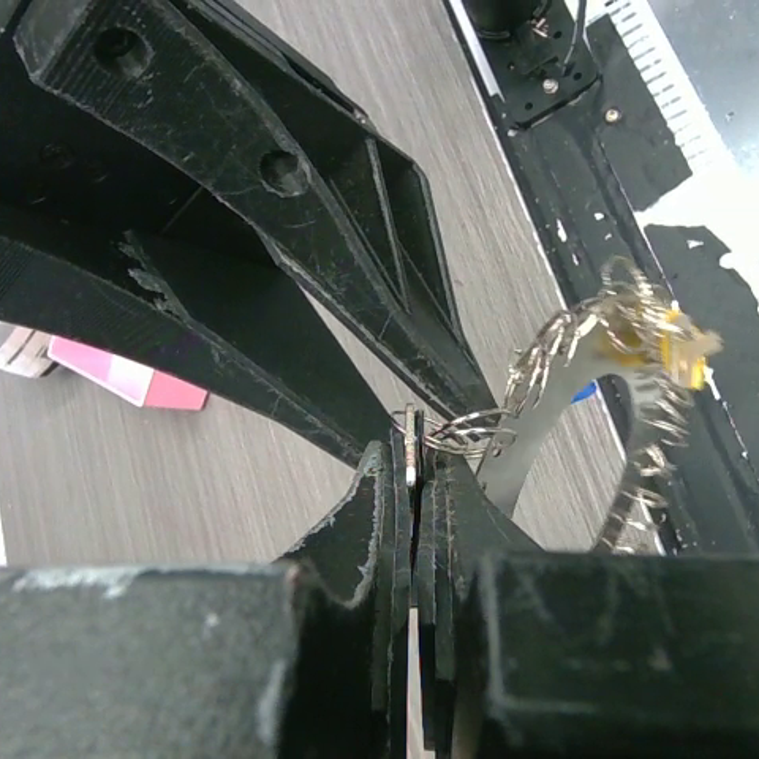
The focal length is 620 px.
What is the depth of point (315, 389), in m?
0.156
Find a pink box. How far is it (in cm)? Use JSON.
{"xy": [149, 388], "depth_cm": 53.2}
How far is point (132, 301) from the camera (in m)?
0.131
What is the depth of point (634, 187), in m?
0.435
